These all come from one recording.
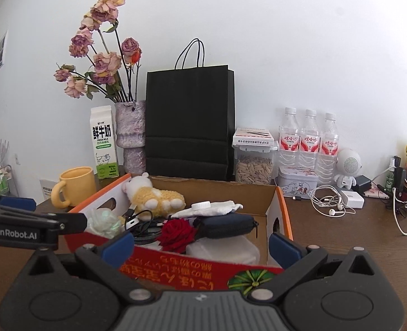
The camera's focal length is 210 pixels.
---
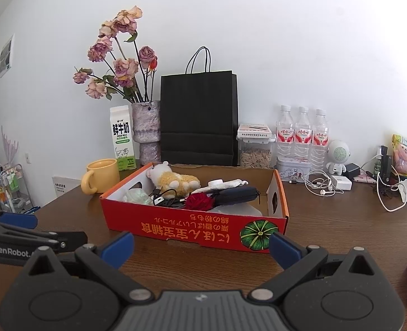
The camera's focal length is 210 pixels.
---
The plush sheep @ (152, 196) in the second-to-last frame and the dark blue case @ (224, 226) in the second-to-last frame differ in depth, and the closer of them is the dark blue case.
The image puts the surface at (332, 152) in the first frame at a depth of 20.0 inches.
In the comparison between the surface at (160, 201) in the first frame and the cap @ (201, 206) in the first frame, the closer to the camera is the cap @ (201, 206) in the first frame.
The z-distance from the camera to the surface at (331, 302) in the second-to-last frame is 1.7 inches.
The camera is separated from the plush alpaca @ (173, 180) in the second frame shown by 17.8 inches.
